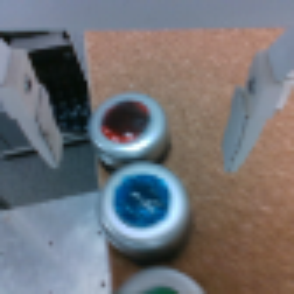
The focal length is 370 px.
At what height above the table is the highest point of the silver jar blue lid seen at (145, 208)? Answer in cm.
It reaches 4.3 cm.
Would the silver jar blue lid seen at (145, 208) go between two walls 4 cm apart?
no
